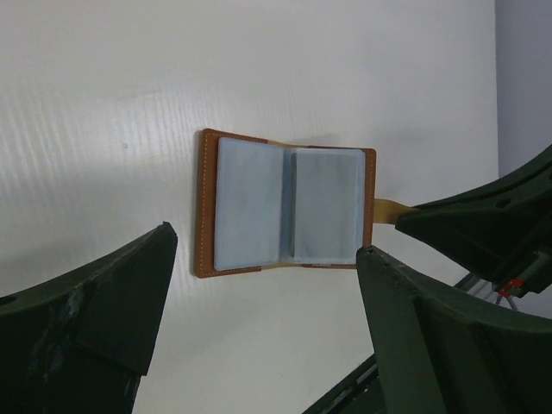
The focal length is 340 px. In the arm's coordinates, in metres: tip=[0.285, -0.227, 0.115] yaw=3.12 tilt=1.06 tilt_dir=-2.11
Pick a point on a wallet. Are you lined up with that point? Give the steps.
Wallet: pixel (280, 204)
Where the gripper would land, going straight down: (168, 237)
Gap right in the picture ≈ 0.087 m
Gap up in the picture ≈ 0.022 m
Picture right, in the arm's axes = (cos(yaw), sin(yaw)) = (cos(3.12), sin(3.12)) = (-1.000, 0.022)
Picture up, in the arm's axes = (-sin(yaw), cos(yaw)) = (-0.022, -1.000)
Move = gap right × picture right + gap up × picture up = 0.087 × (-1.000, 0.022) + 0.022 × (-0.022, -1.000) = (-0.087, -0.020) m
Target = tip + move = (0.285, -0.227) + (-0.087, -0.020) = (0.198, -0.247) m
Distance to move = √((-0.087)² + (-0.020)²) = 0.089 m
Lined up (within 0.02 m)? 0.089 ≥ 0.02, so no
